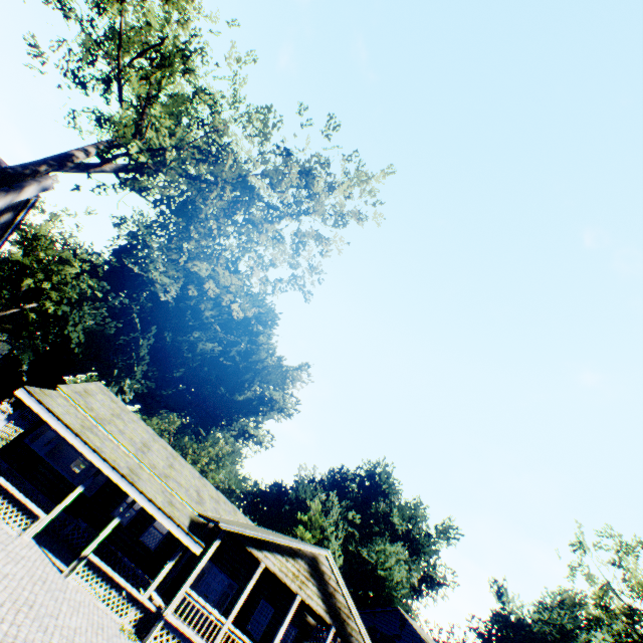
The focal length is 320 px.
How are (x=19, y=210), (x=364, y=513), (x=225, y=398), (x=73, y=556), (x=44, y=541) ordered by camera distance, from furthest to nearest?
(x=364, y=513)
(x=225, y=398)
(x=19, y=210)
(x=73, y=556)
(x=44, y=541)

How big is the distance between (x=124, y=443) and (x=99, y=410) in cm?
276

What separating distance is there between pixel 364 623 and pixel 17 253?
50.7 meters

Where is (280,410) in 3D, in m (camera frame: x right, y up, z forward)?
(-6.02, -13.16, 47.59)

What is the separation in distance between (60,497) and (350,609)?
50.5ft

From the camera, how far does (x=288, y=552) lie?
53.0ft

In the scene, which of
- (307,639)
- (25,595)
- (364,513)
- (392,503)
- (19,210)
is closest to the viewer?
(25,595)

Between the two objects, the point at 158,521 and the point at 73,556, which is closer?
the point at 73,556

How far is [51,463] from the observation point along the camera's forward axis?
51.1 ft

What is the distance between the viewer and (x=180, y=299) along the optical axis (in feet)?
154

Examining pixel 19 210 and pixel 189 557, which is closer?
pixel 189 557

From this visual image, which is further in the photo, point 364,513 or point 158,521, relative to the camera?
point 364,513

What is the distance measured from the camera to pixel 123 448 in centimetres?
1727

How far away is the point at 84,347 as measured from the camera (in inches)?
1503

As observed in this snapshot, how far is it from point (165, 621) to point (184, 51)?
76.7 ft

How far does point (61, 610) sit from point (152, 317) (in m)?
40.4

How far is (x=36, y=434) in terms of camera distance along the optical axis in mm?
16516

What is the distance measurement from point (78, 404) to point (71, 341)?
28.3 metres

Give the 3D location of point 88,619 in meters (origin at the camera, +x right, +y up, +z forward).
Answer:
(-7.63, -9.77, 10.55)

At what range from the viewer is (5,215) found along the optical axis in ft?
67.1

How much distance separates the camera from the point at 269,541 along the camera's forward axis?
1588 cm

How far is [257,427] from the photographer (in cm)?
4972

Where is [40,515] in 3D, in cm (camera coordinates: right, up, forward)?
(-1084, -750, 1241)
